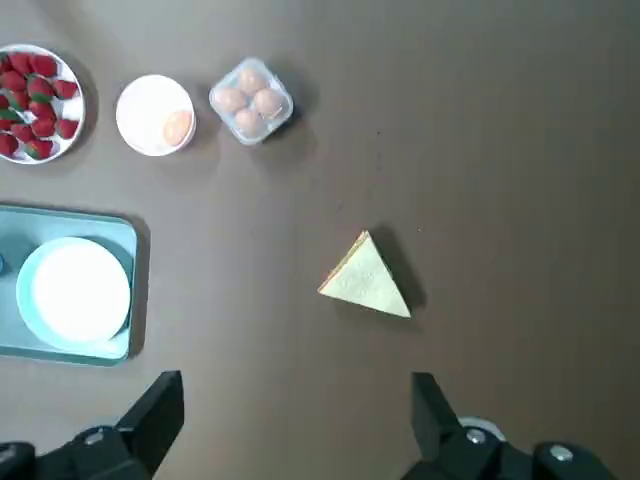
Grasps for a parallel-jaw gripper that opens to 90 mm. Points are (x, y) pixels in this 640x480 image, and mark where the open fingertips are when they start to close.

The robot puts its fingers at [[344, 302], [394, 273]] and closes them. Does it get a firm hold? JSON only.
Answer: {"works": true}

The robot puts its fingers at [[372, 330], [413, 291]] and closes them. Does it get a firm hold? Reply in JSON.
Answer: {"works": false, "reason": "off_balance"}

